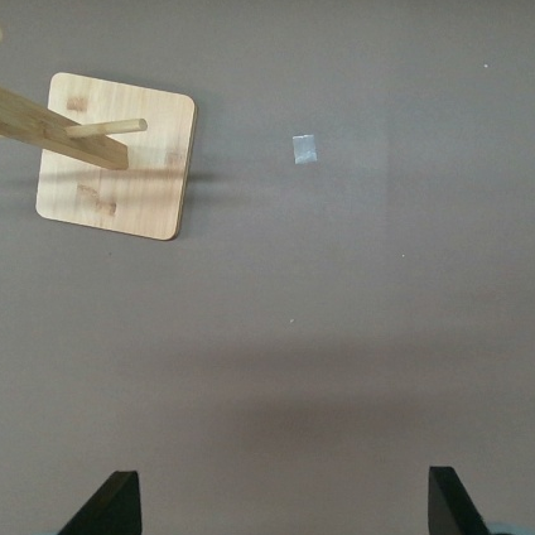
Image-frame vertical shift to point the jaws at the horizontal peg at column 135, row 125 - up
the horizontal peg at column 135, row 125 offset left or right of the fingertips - left by 134 millimeters
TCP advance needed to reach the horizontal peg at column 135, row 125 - 234 millimeters
